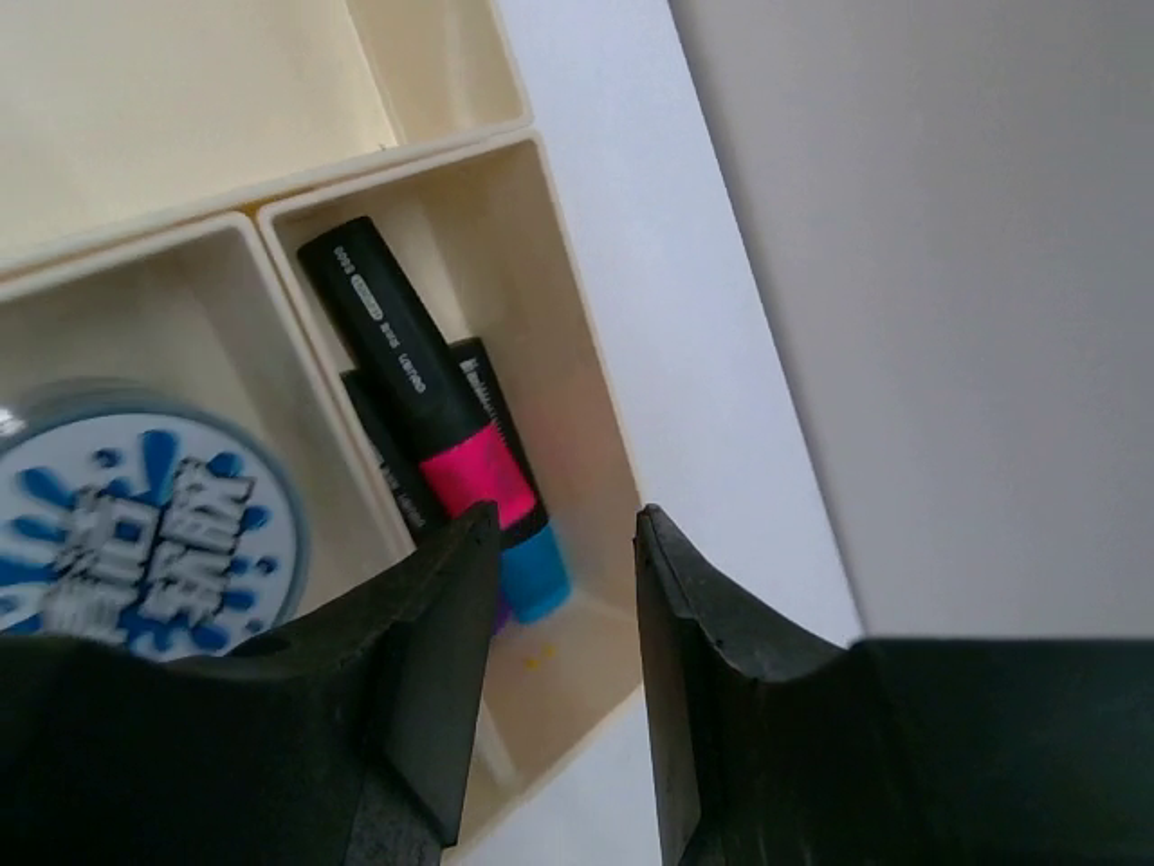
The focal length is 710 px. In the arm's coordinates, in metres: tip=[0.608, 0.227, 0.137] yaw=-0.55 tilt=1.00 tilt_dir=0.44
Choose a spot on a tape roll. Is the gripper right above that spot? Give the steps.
Tape roll: at (136, 533)
Spot straight below the gripper: (386, 469)
Error right in the image ≈ -0.073 m
Error up in the image ≈ 0.001 m
Image right, in the arm's axes = (cos(yaw), sin(yaw)) = (cos(-0.55), sin(-0.55)) = (0.853, -0.523)
Image up, in the arm's axes = (-sin(yaw), cos(yaw)) = (0.523, 0.853)
Move = error right × image right + error up × image up = -0.073 × (0.853, -0.523) + 0.001 × (0.523, 0.853) = (-0.062, 0.039) m
Target = tip + move = (0.608, 0.227) + (-0.062, 0.039) = (0.546, 0.266) m
Distance to move = √((-0.062)² + 0.039²) = 0.073 m
Lined up (within 0.02 m)? 0.073 ≥ 0.02, so no
